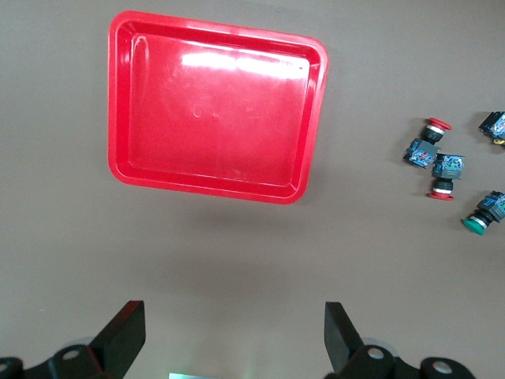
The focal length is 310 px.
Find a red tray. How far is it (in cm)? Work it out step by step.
Pixel: (215, 103)
Endpoints: (109, 94), (316, 124)
Span in the image = √((316 − 109)² + (124 − 94)²) = 209 px
True span ≈ 33.0 cm
Distance = focal length × true span ÷ span in the image = 310 × 33.0 ÷ 209 = 48.9 cm
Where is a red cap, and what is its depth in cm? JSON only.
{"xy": [439, 124], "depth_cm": 48.8}
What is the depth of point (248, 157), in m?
0.529
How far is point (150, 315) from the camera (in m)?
0.617
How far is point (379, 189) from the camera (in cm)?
54.7
